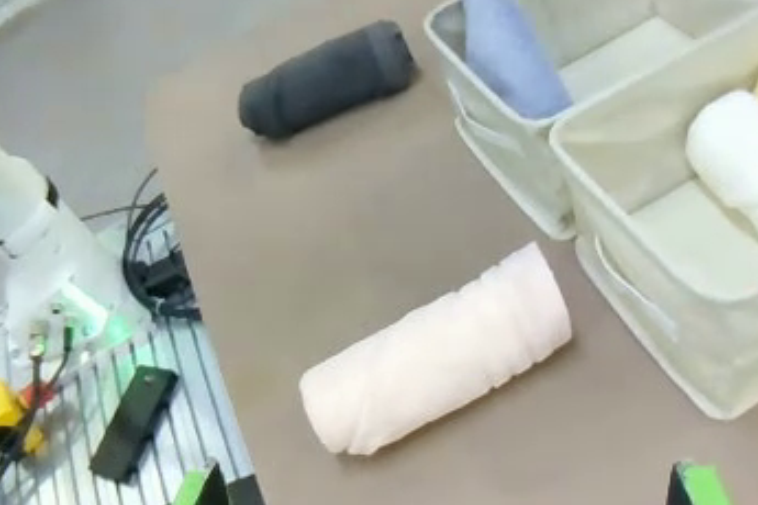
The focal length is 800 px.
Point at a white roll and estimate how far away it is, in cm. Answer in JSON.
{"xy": [453, 350], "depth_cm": 59.2}
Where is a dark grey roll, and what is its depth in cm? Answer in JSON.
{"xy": [365, 64], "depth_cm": 87.4}
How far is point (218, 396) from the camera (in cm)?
90.9
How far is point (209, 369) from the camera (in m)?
0.94
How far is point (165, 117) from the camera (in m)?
1.04
